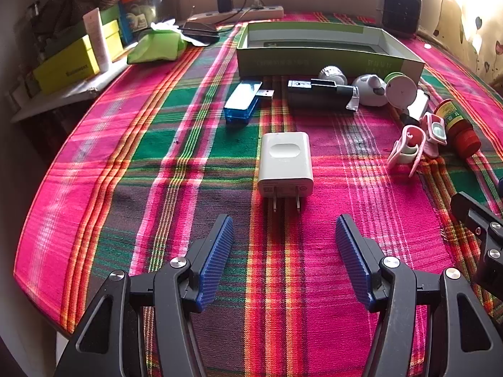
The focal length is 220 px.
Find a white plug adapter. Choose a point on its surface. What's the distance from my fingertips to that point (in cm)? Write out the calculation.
Where the fingertips would meet: pixel (283, 219), depth: about 13.1 cm
White plug adapter: pixel (285, 165), depth: about 12.9 cm
Ahead = object depth - fingertip depth = 12.9 - 13.1 = -0.2 cm
Right of the fingertips: about 0.1 cm
Down from the fingertips: about -3.3 cm
Distance = sqrt(ahead^2 + right^2 + down^2) = sqrt((-0.2)^2 + 0.1^2 + (-3.3)^2) = 3.3 cm
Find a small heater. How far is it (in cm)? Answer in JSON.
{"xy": [401, 10], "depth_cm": 38.6}
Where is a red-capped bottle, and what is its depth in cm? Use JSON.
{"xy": [460, 130], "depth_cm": 15.3}
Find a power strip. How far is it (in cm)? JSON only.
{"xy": [241, 14], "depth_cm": 46.4}
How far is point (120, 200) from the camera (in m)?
0.13
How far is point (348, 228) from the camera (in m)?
0.10
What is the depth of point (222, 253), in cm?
9.5
